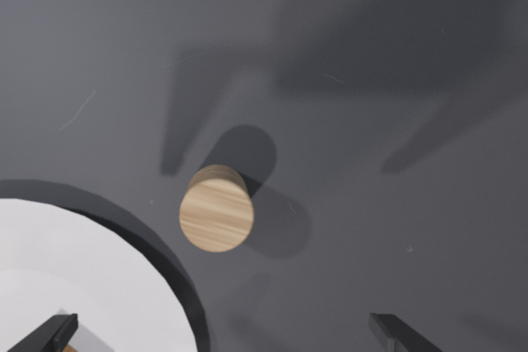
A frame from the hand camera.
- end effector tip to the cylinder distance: 0.058 m
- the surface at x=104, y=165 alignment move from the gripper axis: 0.071 m to the left and 0.046 m up
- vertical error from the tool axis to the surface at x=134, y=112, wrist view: 0.077 m up
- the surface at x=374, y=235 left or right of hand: right
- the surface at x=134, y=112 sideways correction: 0.052 m to the left
